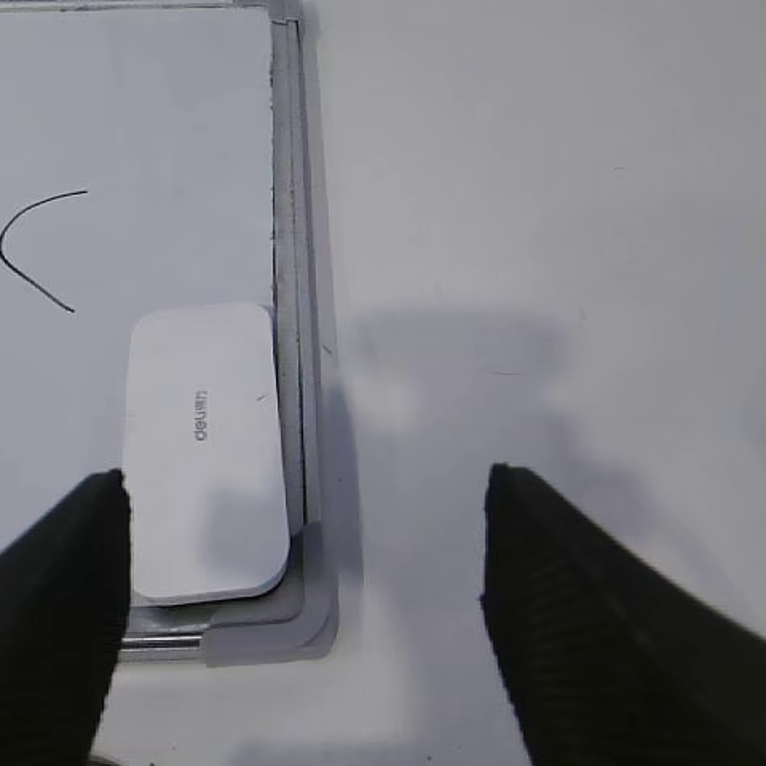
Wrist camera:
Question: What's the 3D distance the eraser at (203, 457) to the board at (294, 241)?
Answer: 14.8 cm

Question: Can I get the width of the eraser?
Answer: 6.0 cm

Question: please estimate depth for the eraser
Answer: 29.4 cm

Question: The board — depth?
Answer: 40.1 cm

